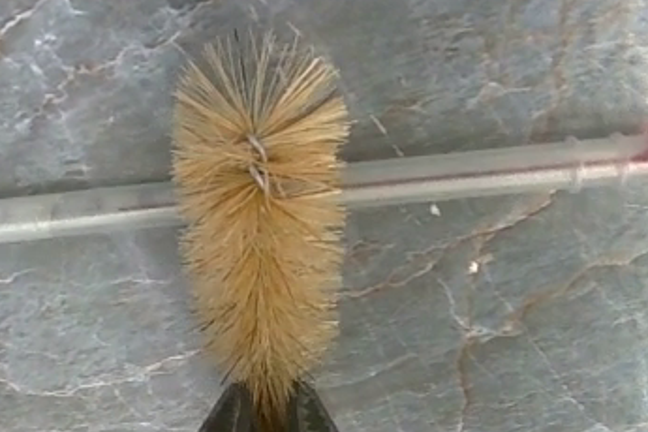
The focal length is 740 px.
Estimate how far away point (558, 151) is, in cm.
12.4
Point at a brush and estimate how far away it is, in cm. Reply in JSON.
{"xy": [262, 111], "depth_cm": 12.1}
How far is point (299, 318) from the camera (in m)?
0.140
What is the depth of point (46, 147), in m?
0.132
